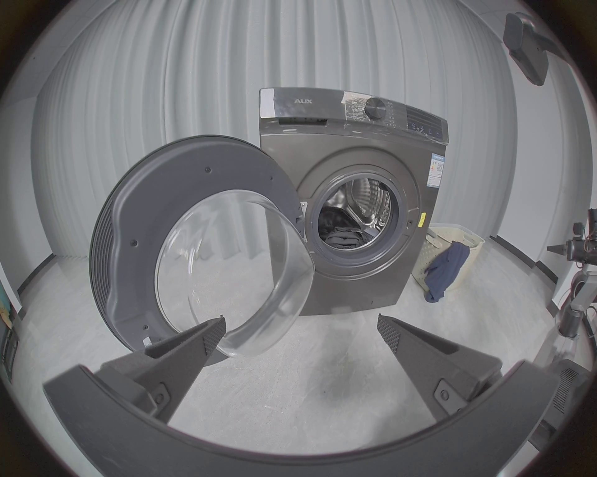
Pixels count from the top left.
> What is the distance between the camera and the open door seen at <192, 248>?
approximately 0.19 meters
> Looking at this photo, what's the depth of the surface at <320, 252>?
approximately 0.54 meters
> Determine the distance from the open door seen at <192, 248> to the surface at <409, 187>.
approximately 0.59 meters
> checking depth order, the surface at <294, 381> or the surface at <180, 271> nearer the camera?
the surface at <180, 271>
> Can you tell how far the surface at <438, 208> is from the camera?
approximately 1.09 meters
